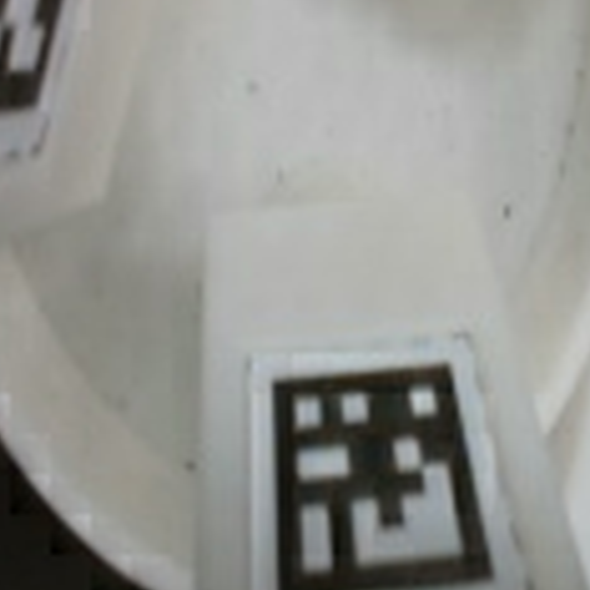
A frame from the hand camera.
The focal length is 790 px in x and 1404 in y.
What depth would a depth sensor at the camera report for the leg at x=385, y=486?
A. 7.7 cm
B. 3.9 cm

A

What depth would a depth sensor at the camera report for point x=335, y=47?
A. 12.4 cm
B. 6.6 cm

A

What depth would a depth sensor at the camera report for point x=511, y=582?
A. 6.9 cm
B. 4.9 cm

A

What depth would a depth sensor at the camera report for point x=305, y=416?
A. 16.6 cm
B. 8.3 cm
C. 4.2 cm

B

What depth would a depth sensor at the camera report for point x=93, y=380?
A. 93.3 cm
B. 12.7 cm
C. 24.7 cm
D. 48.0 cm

B

